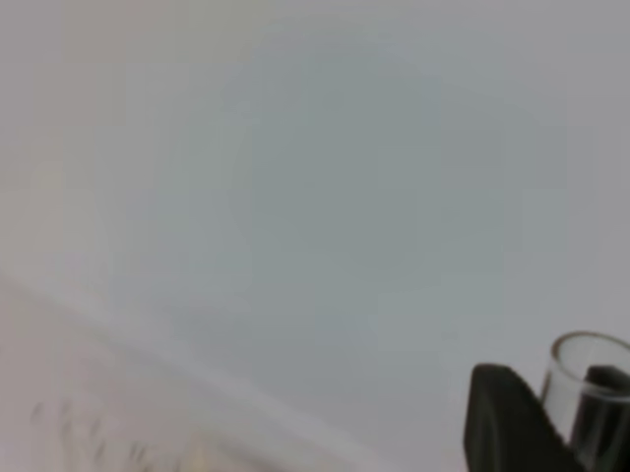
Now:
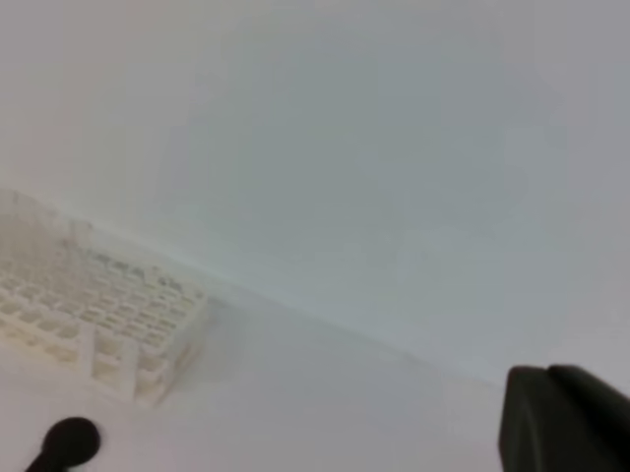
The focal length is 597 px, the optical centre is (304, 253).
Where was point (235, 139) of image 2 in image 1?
[536, 279]
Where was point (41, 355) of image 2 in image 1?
out of view
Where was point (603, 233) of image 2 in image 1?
out of view
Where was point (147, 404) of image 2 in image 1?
out of view
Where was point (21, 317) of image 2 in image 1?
out of view
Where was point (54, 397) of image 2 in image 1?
out of view
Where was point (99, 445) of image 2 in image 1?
out of view
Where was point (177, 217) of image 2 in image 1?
[410, 396]
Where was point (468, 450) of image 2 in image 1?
out of view
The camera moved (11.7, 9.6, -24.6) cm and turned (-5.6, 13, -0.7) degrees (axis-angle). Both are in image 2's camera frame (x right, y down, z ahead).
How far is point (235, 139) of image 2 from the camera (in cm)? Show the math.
Same point in image 1: (536, 279)
Lens distortion: small
With the camera's turn undone = (536, 279) rotated by (5.6, -13, 0.7) degrees = (390, 222)
Parallax in x = 390 - 235 = 155 px
Pixels from centre = 390 - 304 = 86 px
Depth = (focal length × move right - pixels from centre × move ahead) / parallax = (597 × 11.7 - 86 × (-24.6)) / 155 = (6984.9 - (-2115.6)) / 155 = 9100.5 / 155 = 58.7 cm
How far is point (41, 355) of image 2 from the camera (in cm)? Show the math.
Same point in image 1: out of view, so can't triangulate
Estimated depth ≈ 54.7 cm
